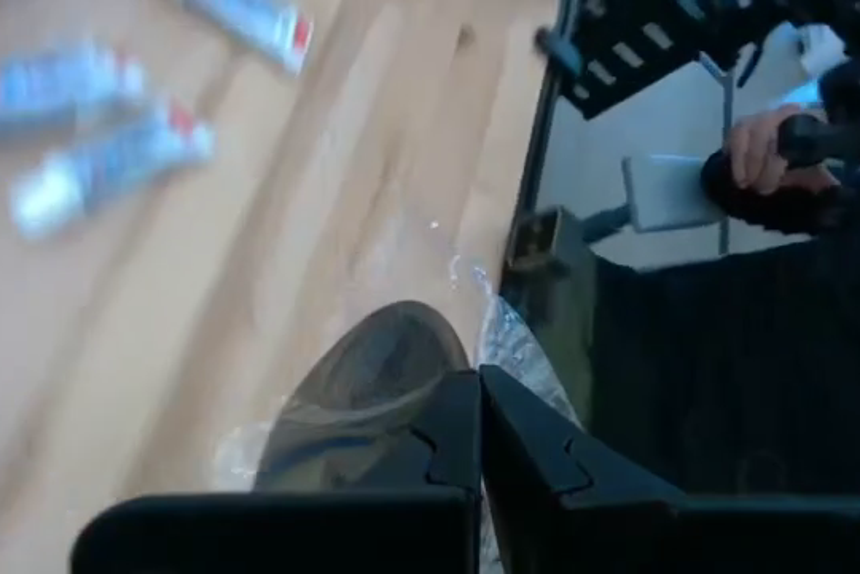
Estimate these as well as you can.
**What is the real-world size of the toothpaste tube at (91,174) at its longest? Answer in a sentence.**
Physically, the toothpaste tube at (91,174) is about 3.9 inches in length.

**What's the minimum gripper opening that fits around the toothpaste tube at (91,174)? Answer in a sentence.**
For the toothpaste tube at (91,174), the width is 1.1 inches.

